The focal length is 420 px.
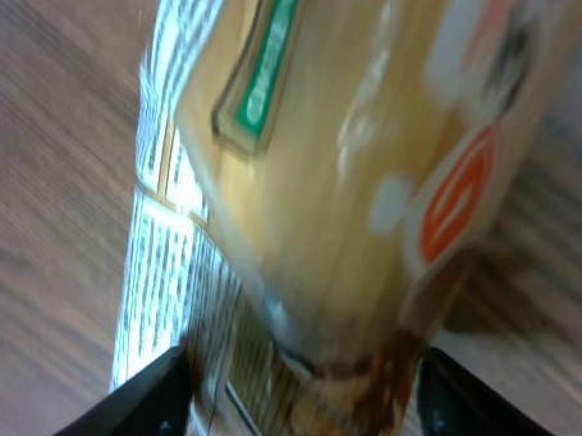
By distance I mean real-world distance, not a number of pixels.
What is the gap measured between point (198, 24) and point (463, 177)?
0.159 feet

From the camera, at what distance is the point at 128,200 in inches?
5.14

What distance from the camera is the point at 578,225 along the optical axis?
84 millimetres

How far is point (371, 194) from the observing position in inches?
2.44

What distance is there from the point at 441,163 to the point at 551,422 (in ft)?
0.272

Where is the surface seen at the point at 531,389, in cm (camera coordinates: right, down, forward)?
(6.0, 4.3, 10.0)

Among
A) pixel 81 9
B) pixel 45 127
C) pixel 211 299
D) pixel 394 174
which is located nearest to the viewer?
pixel 394 174

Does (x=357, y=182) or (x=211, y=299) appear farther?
(x=211, y=299)

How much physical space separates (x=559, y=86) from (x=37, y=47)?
0.137 metres

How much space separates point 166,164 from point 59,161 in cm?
7.6

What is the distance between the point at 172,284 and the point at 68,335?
0.108 m

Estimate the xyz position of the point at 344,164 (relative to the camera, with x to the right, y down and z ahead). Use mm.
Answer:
(8, -8, 61)

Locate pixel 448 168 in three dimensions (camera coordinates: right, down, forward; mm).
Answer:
(24, -8, 64)

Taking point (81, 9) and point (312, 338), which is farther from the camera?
point (81, 9)

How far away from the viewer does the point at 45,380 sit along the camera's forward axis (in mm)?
190

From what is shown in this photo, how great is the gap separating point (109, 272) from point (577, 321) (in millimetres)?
139

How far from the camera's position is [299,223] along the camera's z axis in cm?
6.5

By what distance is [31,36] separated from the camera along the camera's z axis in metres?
0.123

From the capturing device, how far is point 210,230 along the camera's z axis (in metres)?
0.078

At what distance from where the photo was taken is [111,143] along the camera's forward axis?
0.125 meters

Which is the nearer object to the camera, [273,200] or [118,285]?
[273,200]

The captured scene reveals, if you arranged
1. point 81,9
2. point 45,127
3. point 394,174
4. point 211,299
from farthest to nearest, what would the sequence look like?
point 45,127 → point 81,9 → point 211,299 → point 394,174

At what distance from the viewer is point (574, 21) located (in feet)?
0.231
